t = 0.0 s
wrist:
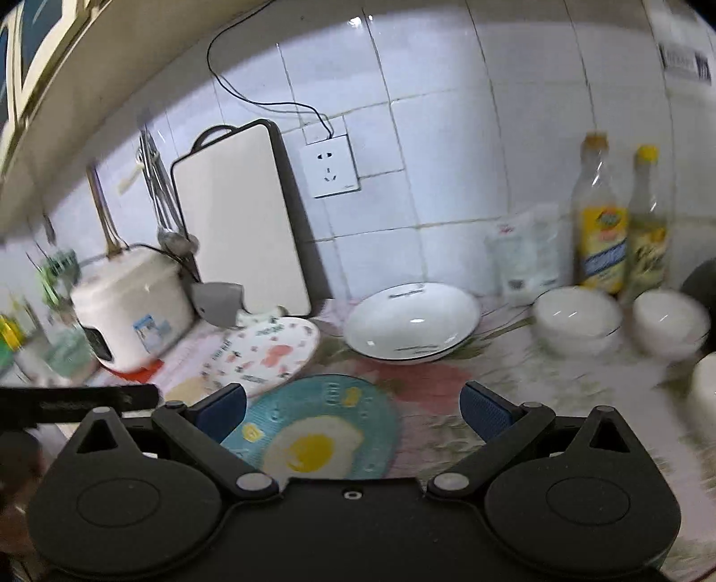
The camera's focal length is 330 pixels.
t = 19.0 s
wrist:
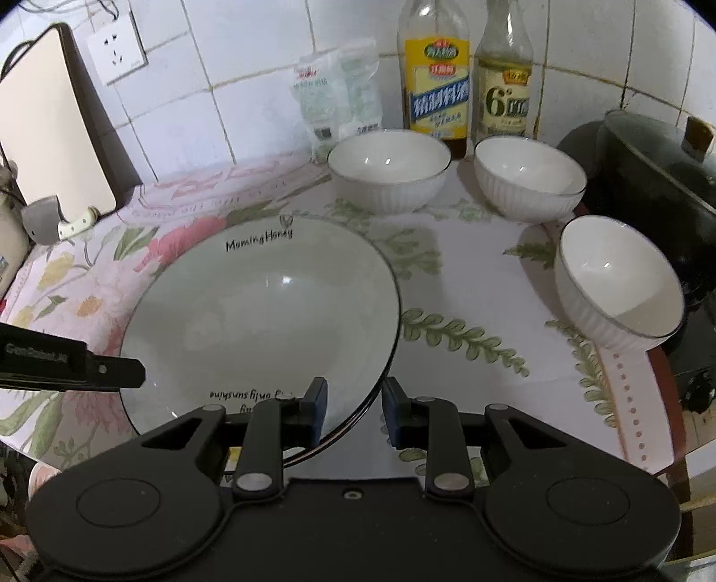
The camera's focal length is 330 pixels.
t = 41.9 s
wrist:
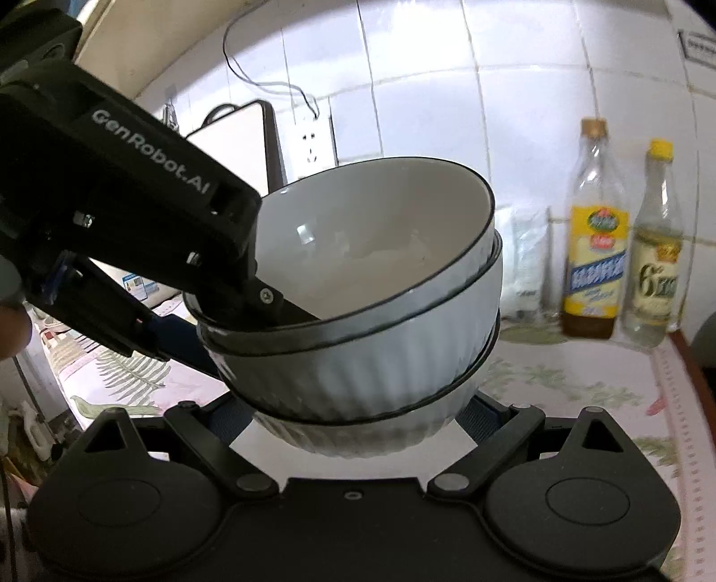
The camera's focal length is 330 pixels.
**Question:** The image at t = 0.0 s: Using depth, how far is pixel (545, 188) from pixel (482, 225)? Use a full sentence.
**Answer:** The segment joining pixel (545, 188) and pixel (482, 225) has a length of 117 millimeters.

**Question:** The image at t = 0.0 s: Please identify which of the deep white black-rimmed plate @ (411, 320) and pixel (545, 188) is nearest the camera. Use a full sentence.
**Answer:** For the deep white black-rimmed plate @ (411, 320) versus pixel (545, 188), closer to the camera is pixel (545, 188).

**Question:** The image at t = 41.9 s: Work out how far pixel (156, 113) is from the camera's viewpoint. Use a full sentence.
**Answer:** Pixel (156, 113) sits 656 millimeters from the camera.

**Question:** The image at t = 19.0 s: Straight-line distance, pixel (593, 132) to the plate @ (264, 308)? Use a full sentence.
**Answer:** The Euclidean distance from pixel (593, 132) to the plate @ (264, 308) measures 521 millimeters.

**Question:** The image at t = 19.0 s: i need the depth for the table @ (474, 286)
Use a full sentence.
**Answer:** The depth of the table @ (474, 286) is 261 millimeters.

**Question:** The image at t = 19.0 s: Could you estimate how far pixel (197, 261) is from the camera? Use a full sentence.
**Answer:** Pixel (197, 261) lies at roughly 256 millimeters from the camera.

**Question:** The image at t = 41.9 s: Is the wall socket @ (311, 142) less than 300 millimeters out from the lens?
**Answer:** Nope.

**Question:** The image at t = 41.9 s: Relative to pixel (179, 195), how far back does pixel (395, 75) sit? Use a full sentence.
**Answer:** Taking pixel (179, 195) as the reference, pixel (395, 75) is farther away by 311 millimeters.

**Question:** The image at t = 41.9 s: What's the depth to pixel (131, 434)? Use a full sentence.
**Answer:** Pixel (131, 434) has a depth from the camera of 65 millimeters.

